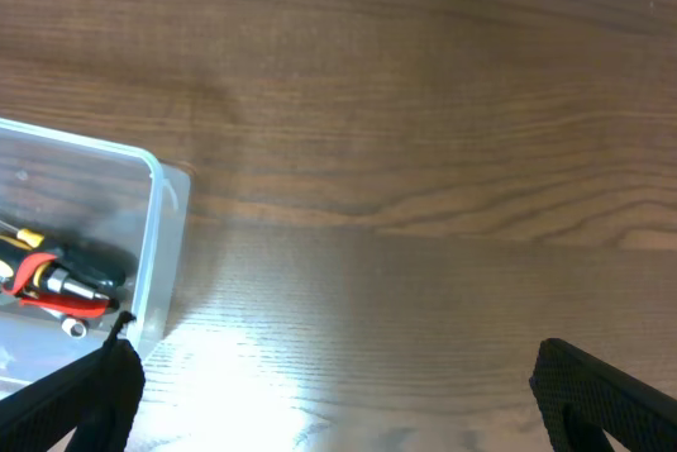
1. how far r the fingers from the container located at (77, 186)
Measured at the fingertips, my distance to the container is 362 millimetres.
